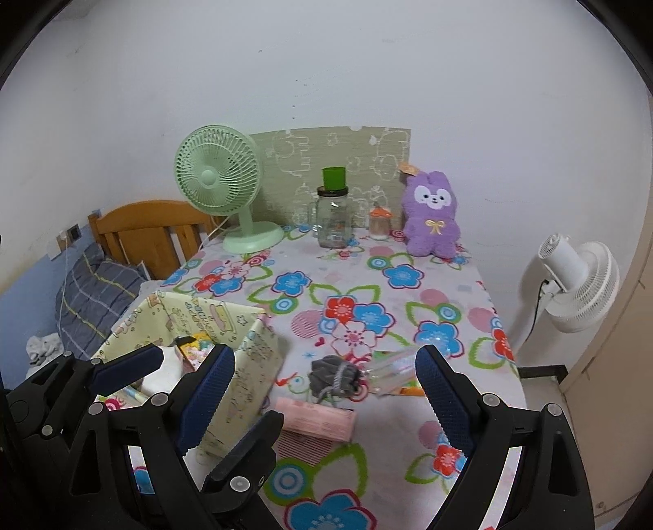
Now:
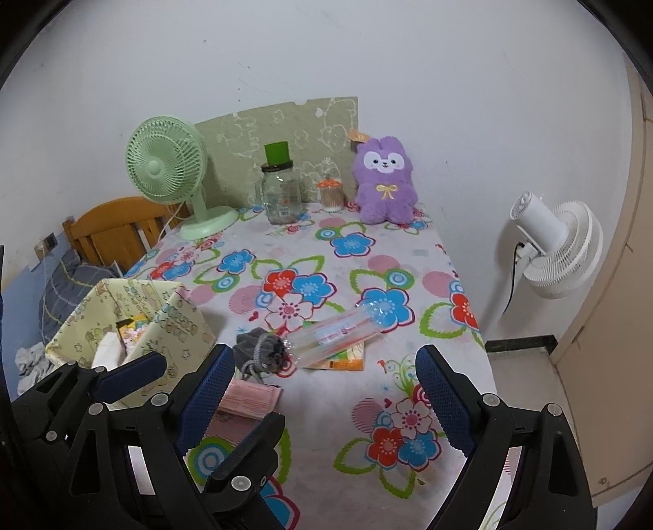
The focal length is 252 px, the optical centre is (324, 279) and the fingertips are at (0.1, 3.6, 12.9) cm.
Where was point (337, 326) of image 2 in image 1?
[412, 358]
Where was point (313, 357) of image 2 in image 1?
[391, 385]
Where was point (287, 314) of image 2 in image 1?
[353, 341]
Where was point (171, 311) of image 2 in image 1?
[256, 338]
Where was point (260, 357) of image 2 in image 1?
[341, 384]
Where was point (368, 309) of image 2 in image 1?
[425, 341]
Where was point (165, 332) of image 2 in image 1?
[250, 359]
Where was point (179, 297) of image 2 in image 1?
[263, 324]
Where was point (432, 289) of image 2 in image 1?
[476, 324]
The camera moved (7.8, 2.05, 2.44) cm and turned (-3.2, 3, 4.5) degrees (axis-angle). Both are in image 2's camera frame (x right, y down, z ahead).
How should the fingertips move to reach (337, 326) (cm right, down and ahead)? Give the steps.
In image 1: (412, 358)
Lens distortion: too large to triangulate
Estimated depth: about 24.7 cm
Right of the camera = (x - centre x) * depth / focal length = (337 - 324) * 24.7 / 252 = 1.3 cm
Down from the camera = (y - centre y) * depth / focal length = (326 - 279) * 24.7 / 252 = 4.6 cm
From the fingertips = (right, down, depth) - fingertips = (1.3, 4.6, 24.7) - (0.1, 3.6, 12.9) = (1.2, 1.0, 11.8) cm
Between the fingers? no
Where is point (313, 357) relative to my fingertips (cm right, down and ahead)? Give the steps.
In image 1: (391, 385)
Lens distortion: too large to triangulate
Estimated depth: about 23.1 cm
Right of the camera: about -1.1 cm
Down from the camera: about 7.4 cm
From the fingertips = (right, down, depth) - fingertips = (-1.1, 7.4, 23.1) - (0.1, 3.6, 12.9) = (-1.2, 3.8, 10.2) cm
Between the fingers? no
